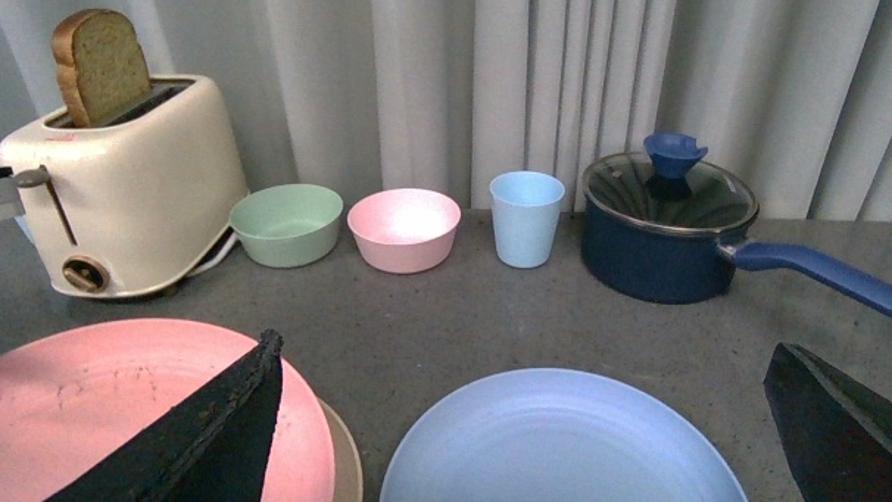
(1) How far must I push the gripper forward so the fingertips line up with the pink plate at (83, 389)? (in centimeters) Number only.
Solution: 20.9
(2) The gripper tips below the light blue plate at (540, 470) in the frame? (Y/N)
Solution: N
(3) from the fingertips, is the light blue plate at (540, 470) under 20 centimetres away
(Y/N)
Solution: N
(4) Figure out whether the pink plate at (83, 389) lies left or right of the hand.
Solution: left
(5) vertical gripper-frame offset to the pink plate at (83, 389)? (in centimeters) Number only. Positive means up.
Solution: -22.3
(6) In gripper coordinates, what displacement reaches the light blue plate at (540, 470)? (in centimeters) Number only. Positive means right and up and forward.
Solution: 3.9, -27.4, 18.7
